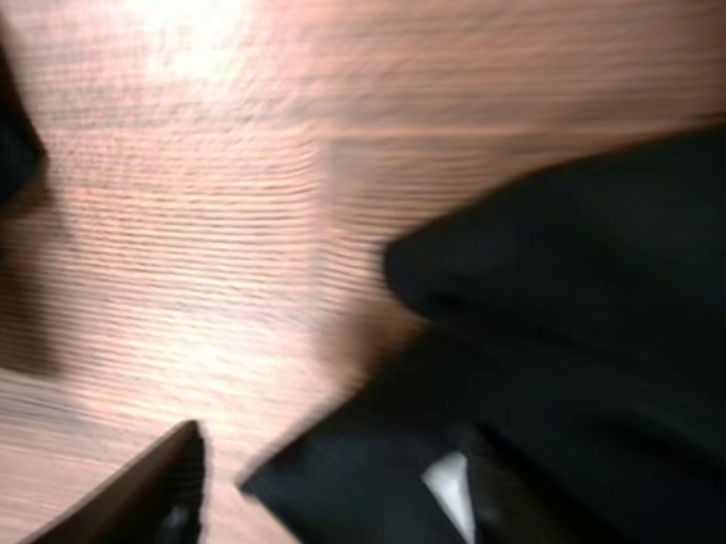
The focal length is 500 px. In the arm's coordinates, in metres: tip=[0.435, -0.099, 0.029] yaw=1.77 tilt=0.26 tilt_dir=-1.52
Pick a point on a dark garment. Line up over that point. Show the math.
Dark garment: at (616, 288)
Where the gripper would land: (371, 348)
Gap right in the picture ~ 0.052 m
Gap up in the picture ~ 0.024 m
Picture right, in the arm's axes = (cos(yaw), sin(yaw)) = (cos(1.77), sin(1.77)) = (-0.198, 0.980)
Picture up, in the arm's axes = (-sin(yaw), cos(yaw)) = (-0.980, -0.198)
Move = gap right * picture right + gap up * picture up = 0.052 * (-0.198, 0.980) + 0.024 * (-0.980, -0.198) = (-0.034, 0.046) m
Goal = tip + move = (0.435, -0.099) + (-0.034, 0.046) = (0.401, -0.053) m
Length of the move = sqrt((-0.034)**2 + 0.046**2) = 0.057 m
Lined up already (within 0.02 m)? 0.057 >= 0.02, so no
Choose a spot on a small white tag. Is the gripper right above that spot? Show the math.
Small white tag: at (446, 475)
Where the gripper would land: (371, 348)
Gap right in the picture ~ 0.023 m
Gap up in the picture ~ -0.039 m
Picture right, in the arm's axes = (cos(yaw), sin(yaw)) = (cos(1.77), sin(1.77)) = (-0.198, 0.980)
Picture up, in the arm's axes = (-sin(yaw), cos(yaw)) = (-0.980, -0.198)
Move = gap right * picture right + gap up * picture up = 0.023 * (-0.198, 0.980) + (-0.039) * (-0.980, -0.198) = (0.034, 0.030) m
Goal = tip + move = (0.435, -0.099) + (0.034, 0.030) = (0.469, -0.069) m
Length of the move = sqrt(0.034**2 + 0.030**2) = 0.045 m
Lined up (within 0.02 m)? 0.045 >= 0.02, so no
